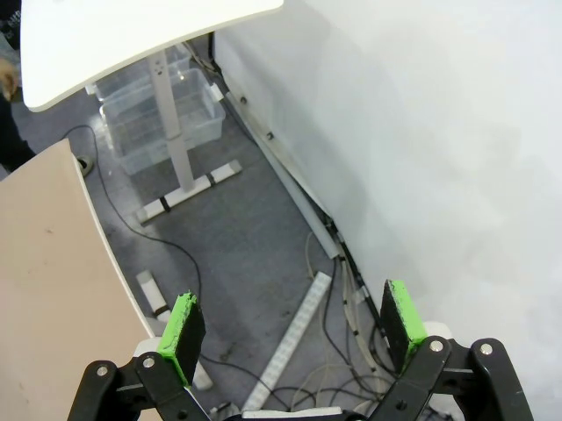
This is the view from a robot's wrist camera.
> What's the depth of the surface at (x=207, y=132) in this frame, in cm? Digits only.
129.3
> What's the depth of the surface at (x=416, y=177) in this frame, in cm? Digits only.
75.3
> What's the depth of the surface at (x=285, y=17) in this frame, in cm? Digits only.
91.0
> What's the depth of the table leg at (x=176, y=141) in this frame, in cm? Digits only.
94.3
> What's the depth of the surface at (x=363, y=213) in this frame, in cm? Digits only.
100.6
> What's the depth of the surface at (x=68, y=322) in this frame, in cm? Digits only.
32.5
